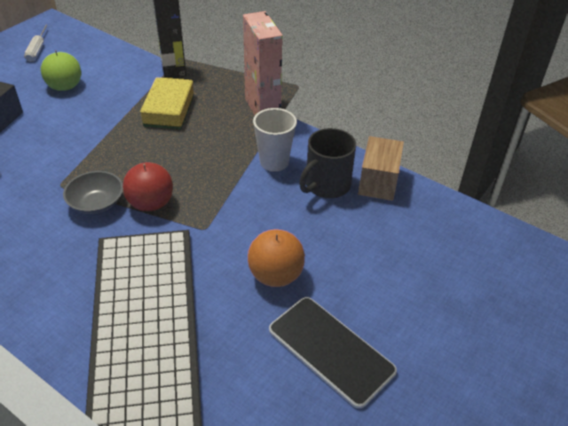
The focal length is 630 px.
what depth is the cup near (274, 143) at
[A] 298.5 cm
[B] 519.9 cm
[C] 171.4 cm
[D] 98.5 cm
D
Depth to the bowl near (93, 192), please.
[A] 212.7 cm
[B] 98.5 cm
B
Measure the cup near (274, 143) to the surface at (383, 139), straight line.
[A] 17.6 cm
[B] 8.5 cm
[C] 12.2 cm
[D] 25.4 cm
A
how far apart the block near (381, 168) and the mug near (326, 169)
[A] 8.5 cm
[B] 17.6 cm
A
Estimate how far from the lens the block near (381, 168) is.
[A] 176.9 cm
[B] 95.9 cm
B
Determine whether the surface at (338, 115) or the surface at (383, 139) is closer to the camera.
[A] the surface at (338, 115)
[B] the surface at (383, 139)
B
